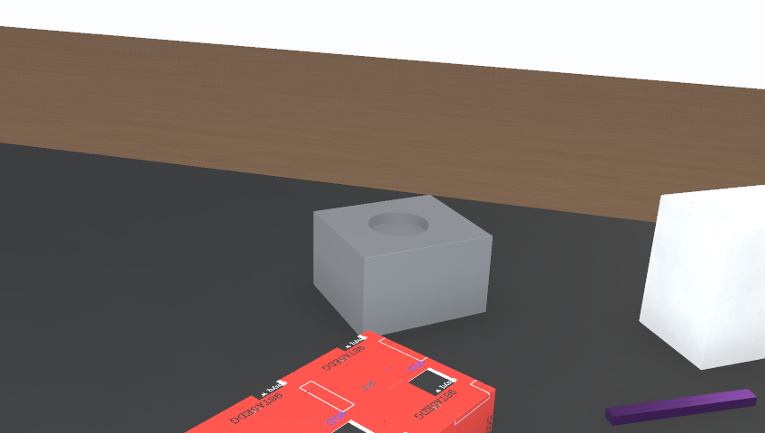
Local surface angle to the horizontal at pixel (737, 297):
90°
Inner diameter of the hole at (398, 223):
4.7cm
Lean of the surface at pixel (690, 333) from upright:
0°
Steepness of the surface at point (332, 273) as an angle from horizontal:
90°
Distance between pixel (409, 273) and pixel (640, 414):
17.9cm
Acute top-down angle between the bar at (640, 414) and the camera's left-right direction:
14°
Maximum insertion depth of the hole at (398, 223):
0.9cm
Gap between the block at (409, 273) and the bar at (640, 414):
14.3cm
